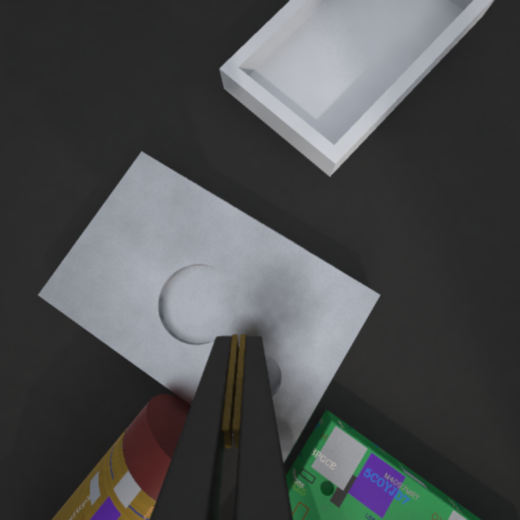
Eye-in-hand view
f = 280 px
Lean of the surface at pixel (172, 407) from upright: 0 degrees
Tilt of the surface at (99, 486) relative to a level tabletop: 40 degrees
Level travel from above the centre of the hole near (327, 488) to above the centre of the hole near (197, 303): 106 millimeters
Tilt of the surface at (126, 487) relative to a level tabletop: 14 degrees
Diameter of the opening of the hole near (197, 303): 42 millimeters
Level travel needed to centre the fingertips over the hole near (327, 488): 78 millimeters
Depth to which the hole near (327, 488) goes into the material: 3 millimeters
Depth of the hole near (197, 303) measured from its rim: 5 millimeters
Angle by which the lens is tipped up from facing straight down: 9 degrees
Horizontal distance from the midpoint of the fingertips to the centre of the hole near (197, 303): 30 millimeters
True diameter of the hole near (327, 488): 6 millimeters
